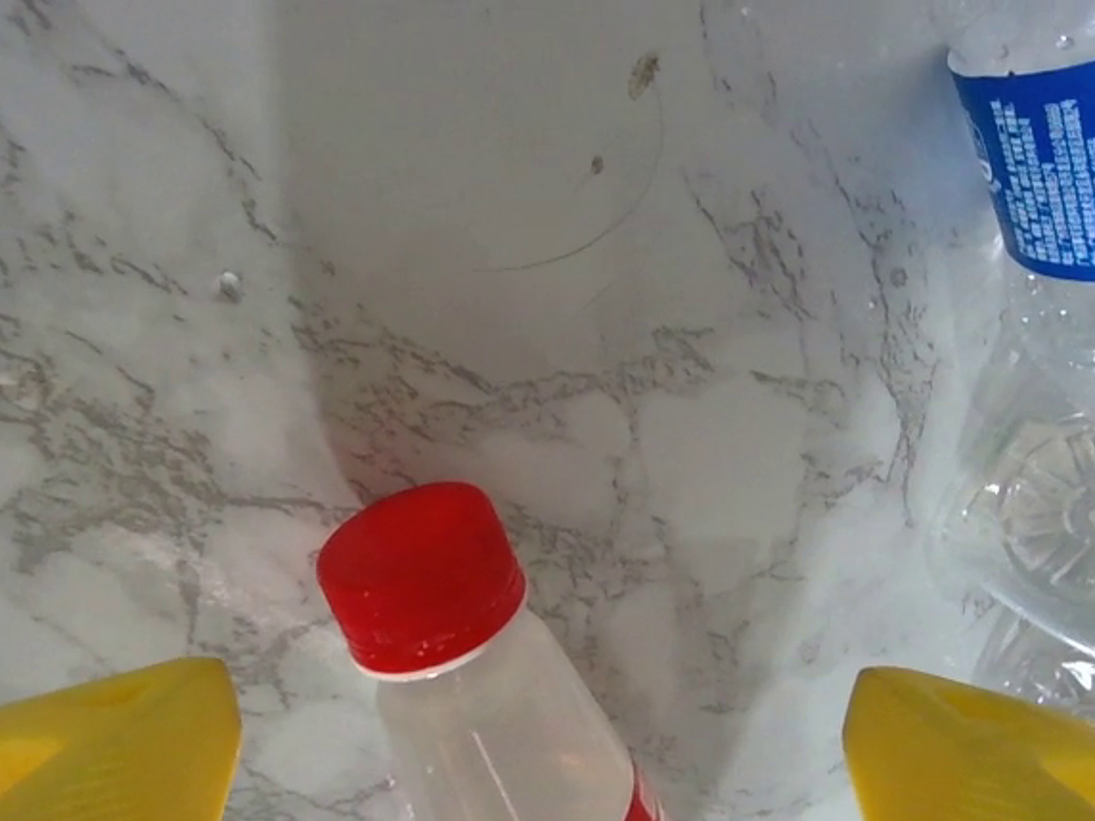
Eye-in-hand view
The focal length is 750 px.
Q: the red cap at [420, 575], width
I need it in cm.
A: Somewhere near 2.9 cm.
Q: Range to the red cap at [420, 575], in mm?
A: Estimated at 110 mm.
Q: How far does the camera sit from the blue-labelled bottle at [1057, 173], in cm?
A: About 12.6 cm.
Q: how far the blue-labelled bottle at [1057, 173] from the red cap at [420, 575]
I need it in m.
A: They're about 0.126 m apart.
